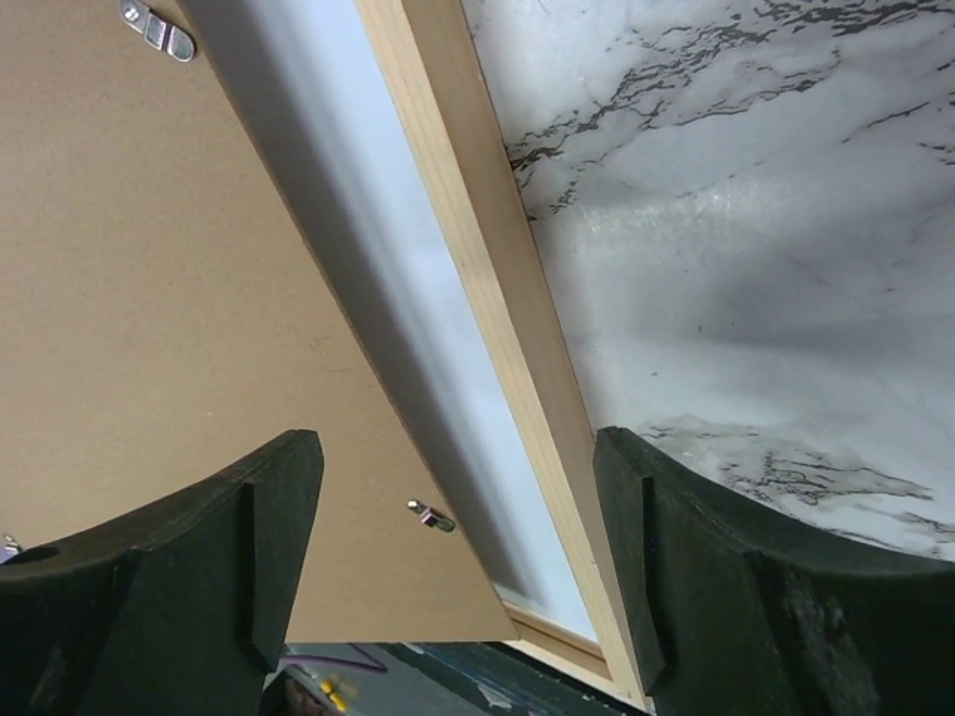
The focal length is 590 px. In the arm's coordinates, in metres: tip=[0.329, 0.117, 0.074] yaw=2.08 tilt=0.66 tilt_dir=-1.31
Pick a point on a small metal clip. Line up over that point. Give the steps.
Small metal clip: pixel (160, 33)
Going straight down, the gripper lands at: (574, 323)
Error right in the picture ≈ -0.113 m
Error up in the picture ≈ 0.076 m
Picture right, in the arm's axes = (cos(yaw), sin(yaw)) = (cos(2.08), sin(2.08)) = (-0.487, 0.873)
Picture up, in the arm's axes = (-sin(yaw), cos(yaw)) = (-0.873, -0.487)
Move = error right × picture right + error up × picture up = -0.113 × (-0.487, 0.873) + 0.076 × (-0.873, -0.487) = (-0.011, -0.136) m
Target = tip + move = (0.329, 0.117) + (-0.011, -0.136) = (0.318, -0.019) m
Distance to move = √((-0.011)² + (-0.136)²) = 0.136 m
Lined up before moving (within 0.02 m)? 0.136 ≥ 0.02, so no
